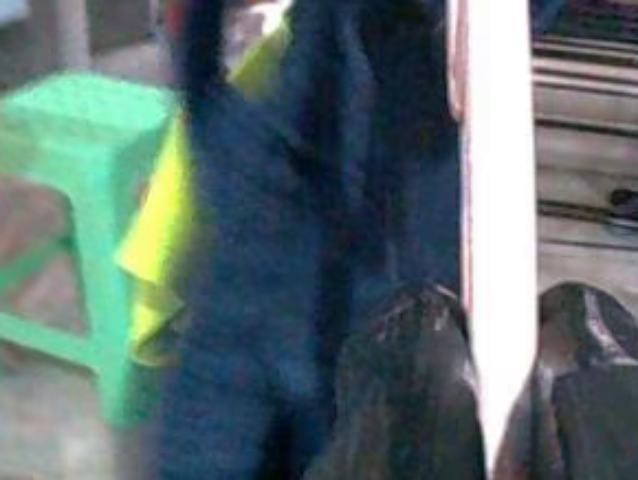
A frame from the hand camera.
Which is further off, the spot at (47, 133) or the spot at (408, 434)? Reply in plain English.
Of the spot at (47, 133) and the spot at (408, 434), the camera is farther from the spot at (47, 133).
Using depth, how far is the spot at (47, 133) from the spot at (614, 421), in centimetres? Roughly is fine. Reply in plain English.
Measured point to point, the spot at (47, 133) and the spot at (614, 421) are 127 centimeters apart.
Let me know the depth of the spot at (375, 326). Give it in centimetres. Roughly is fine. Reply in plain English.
By my estimate, the spot at (375, 326) is 8 centimeters from the camera.
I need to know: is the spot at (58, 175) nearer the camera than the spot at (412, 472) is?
No.
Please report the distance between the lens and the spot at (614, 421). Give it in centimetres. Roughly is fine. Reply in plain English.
Relative to the camera, the spot at (614, 421) sits at a depth of 7 centimeters.
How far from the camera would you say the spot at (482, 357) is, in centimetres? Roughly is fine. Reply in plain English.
From the lens, the spot at (482, 357) is about 8 centimeters away.
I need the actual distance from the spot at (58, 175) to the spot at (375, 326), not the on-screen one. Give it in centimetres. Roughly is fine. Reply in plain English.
A string stretched from the spot at (58, 175) to the spot at (375, 326) would measure 119 centimeters.
